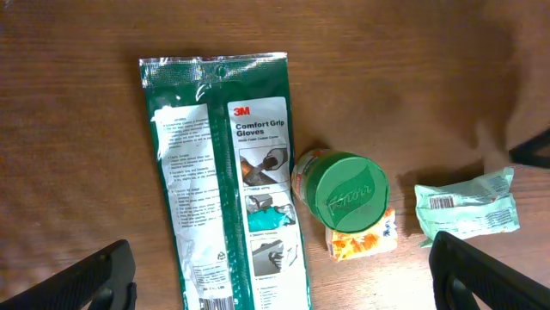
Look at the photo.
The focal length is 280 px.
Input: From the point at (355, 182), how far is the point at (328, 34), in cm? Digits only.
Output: 16.6
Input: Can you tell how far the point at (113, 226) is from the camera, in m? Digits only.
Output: 0.278
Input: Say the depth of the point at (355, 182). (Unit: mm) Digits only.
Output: 227
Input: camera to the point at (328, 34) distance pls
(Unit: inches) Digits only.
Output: 11.7
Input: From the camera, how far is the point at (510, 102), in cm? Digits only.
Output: 34.3
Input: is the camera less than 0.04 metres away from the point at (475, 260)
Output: Nope.
